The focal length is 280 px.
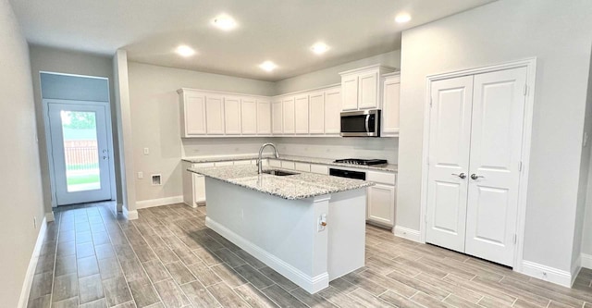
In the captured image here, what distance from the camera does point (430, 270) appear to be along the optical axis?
2.77m

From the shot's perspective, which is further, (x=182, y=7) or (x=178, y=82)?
(x=178, y=82)

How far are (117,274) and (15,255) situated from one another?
850 millimetres

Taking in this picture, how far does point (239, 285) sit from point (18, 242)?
179 cm

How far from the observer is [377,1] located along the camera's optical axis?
2.73 metres

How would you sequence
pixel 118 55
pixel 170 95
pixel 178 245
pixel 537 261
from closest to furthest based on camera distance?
pixel 537 261 < pixel 178 245 < pixel 118 55 < pixel 170 95

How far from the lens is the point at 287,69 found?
5641 millimetres

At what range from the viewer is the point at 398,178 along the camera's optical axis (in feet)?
12.1

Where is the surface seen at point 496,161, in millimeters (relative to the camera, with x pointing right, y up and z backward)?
(1988, -73, -2816)

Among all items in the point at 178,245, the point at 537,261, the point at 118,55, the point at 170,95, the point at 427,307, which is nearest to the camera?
the point at 427,307

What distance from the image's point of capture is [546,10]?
2479 mm

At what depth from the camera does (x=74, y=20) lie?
10.3 feet

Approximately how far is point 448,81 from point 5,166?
158 inches

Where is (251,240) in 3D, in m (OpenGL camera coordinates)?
(-0.50, -0.96, -3.15)

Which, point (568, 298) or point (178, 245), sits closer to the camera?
point (568, 298)

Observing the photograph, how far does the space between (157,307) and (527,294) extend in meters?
3.00

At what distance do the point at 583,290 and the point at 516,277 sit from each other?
448 millimetres

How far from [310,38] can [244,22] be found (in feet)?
3.12

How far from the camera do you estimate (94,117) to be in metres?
5.56

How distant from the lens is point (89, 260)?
3.05 metres

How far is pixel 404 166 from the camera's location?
3578 mm

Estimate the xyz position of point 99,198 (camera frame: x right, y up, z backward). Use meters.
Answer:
(-3.99, -0.90, -5.75)

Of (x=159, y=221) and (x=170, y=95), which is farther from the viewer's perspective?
(x=170, y=95)
